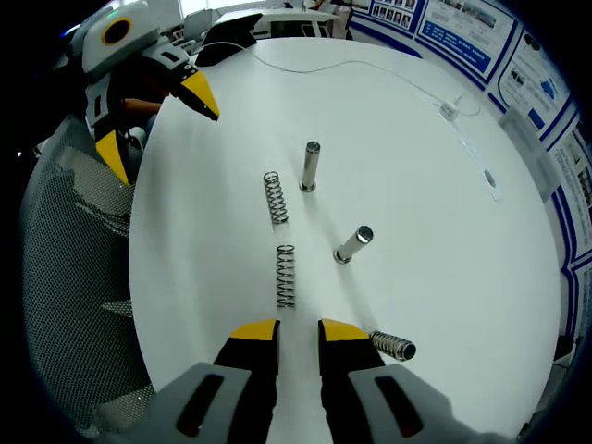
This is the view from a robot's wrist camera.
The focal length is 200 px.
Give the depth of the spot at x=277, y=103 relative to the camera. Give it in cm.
Roughly 25 centimeters.
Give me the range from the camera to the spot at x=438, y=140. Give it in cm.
Approximately 25 centimeters.
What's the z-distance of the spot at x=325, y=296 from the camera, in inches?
Around 6 inches.
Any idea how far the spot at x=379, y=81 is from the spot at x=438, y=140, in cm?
Best guess: 19 centimeters.
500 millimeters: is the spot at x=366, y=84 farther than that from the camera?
nope
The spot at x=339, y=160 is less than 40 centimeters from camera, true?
yep
